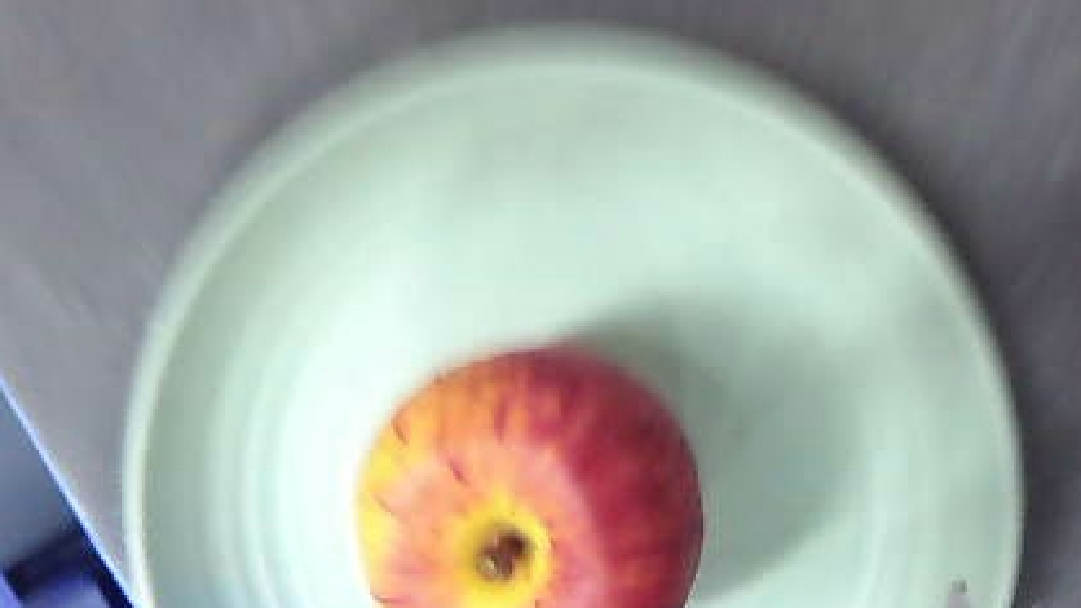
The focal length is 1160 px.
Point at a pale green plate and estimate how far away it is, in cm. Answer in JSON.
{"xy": [795, 327], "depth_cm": 27.2}
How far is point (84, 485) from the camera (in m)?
0.302
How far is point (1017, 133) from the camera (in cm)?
26.6
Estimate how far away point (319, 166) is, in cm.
26.4
